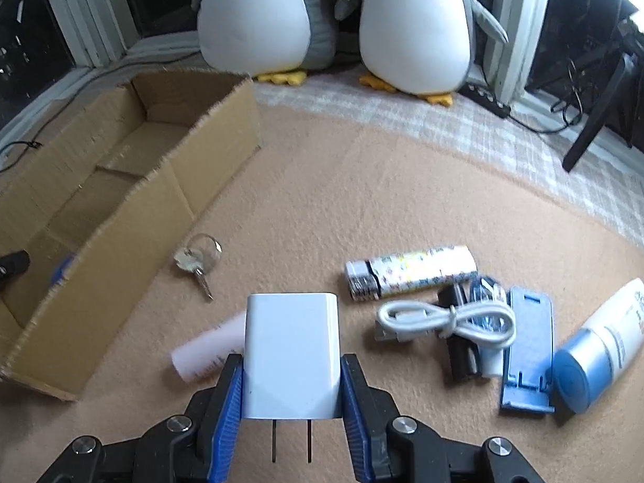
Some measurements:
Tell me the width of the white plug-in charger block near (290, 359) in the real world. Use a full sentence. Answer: The white plug-in charger block near (290, 359) has a width of 3.3 cm.
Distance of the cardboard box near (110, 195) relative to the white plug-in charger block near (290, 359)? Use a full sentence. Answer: The 3D distance between the white plug-in charger block near (290, 359) and the cardboard box near (110, 195) comes to 23.0 cm.
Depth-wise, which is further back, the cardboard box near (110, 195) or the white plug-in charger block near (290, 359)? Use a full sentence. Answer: In this photo, of the cardboard box near (110, 195) and the white plug-in charger block near (290, 359), the more distant one is the cardboard box.
